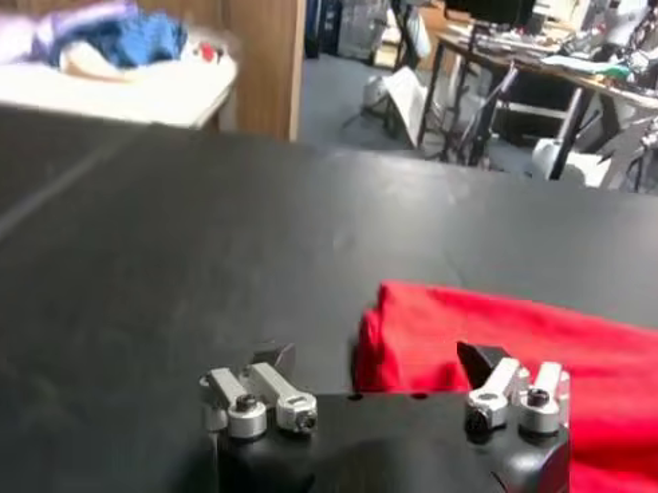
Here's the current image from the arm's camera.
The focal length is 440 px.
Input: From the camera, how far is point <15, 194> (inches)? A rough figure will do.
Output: Approximately 15 in.
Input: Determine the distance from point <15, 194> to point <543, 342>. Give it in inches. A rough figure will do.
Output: Best guess: 16 in.
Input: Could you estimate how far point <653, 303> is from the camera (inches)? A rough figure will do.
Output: 14 in or so.
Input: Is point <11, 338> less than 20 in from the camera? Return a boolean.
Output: True
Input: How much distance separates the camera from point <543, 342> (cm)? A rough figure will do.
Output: 28 cm or so.
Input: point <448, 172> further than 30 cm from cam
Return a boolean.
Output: True
